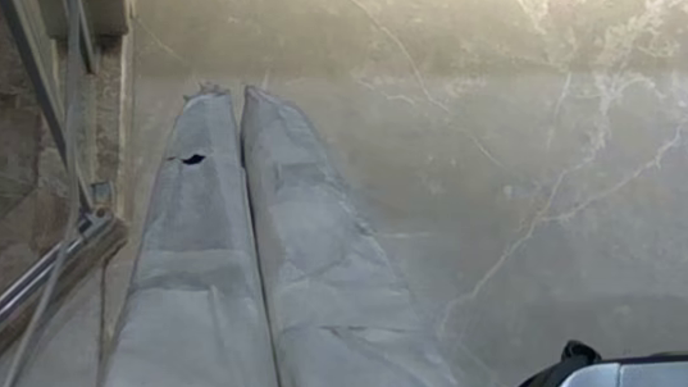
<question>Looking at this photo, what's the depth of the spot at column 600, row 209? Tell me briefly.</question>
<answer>Looks like 716 mm.</answer>
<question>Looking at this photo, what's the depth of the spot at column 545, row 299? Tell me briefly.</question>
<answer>Looks like 685 mm.</answer>
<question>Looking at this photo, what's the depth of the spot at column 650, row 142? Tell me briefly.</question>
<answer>Looks like 740 mm.</answer>
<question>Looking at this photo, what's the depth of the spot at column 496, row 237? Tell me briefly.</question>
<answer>Looks like 695 mm.</answer>
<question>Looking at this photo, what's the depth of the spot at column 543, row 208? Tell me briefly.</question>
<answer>Looks like 709 mm.</answer>
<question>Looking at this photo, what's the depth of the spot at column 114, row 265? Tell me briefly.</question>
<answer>Looks like 641 mm.</answer>
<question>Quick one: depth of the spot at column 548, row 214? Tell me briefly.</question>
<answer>Approximately 708 mm.</answer>
